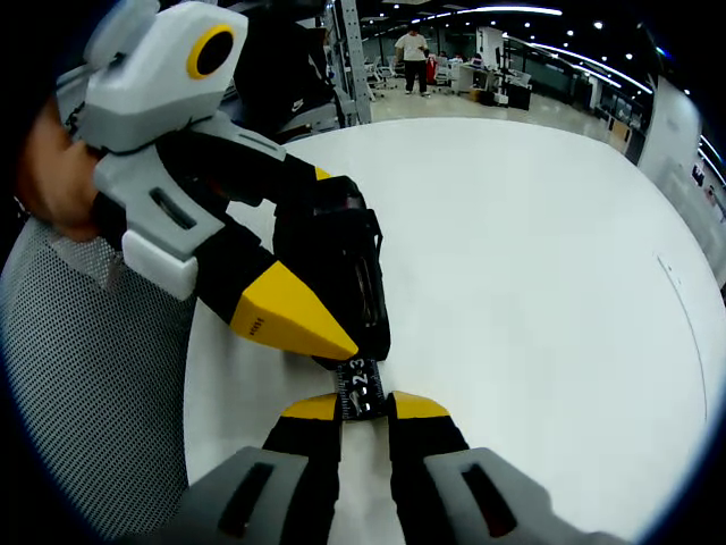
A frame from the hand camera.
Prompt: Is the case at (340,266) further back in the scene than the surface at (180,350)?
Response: No.

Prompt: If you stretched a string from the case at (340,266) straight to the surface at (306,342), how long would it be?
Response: I get 3.2 centimeters.

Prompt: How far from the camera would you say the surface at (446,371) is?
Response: 12.9 centimeters or so.

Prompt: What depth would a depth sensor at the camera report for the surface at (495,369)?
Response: Estimated at 12.4 centimeters.

